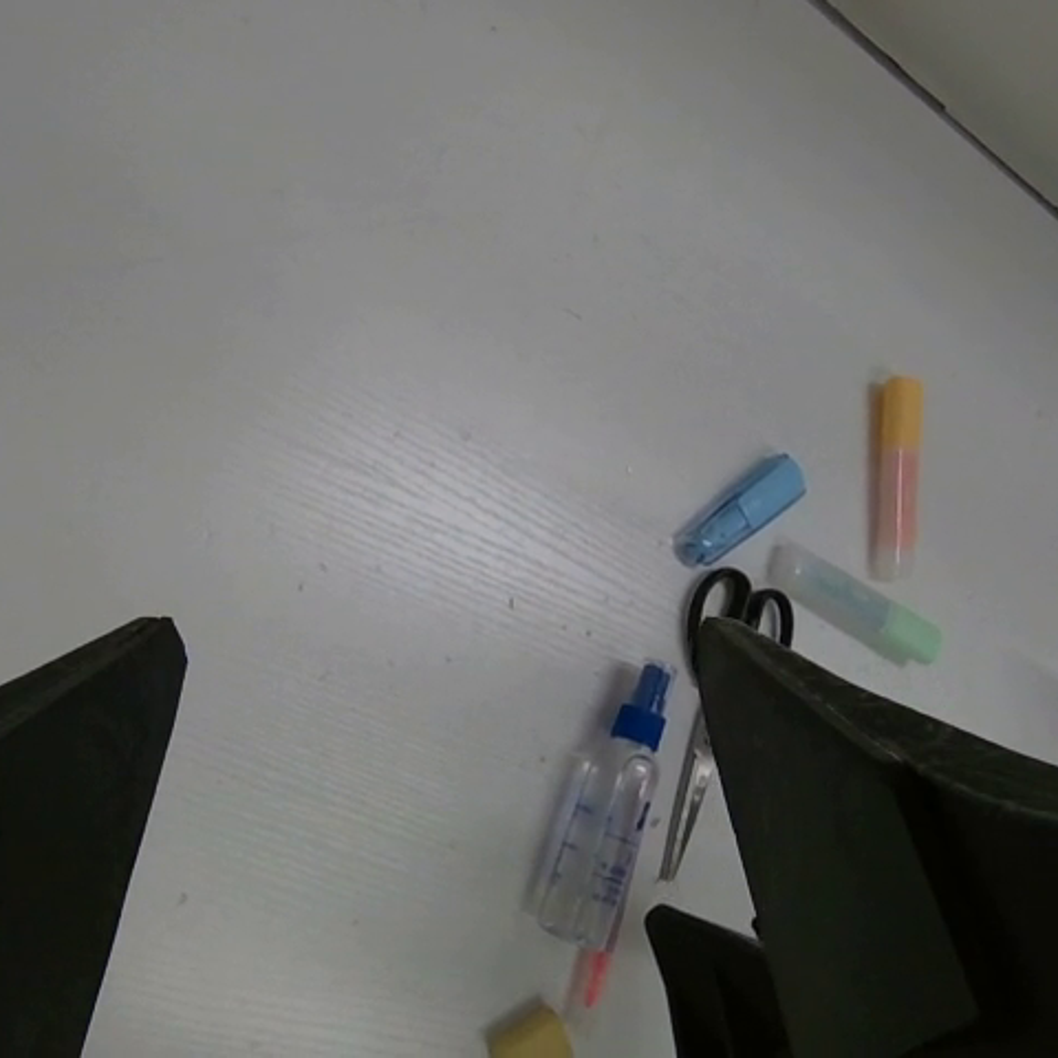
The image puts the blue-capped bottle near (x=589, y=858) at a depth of 15 inches.
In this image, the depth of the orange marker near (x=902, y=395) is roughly 19 inches.
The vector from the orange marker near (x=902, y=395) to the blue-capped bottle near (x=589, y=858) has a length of 13 inches.
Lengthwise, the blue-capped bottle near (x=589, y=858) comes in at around 5 inches.
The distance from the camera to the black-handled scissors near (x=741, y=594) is 18 inches.
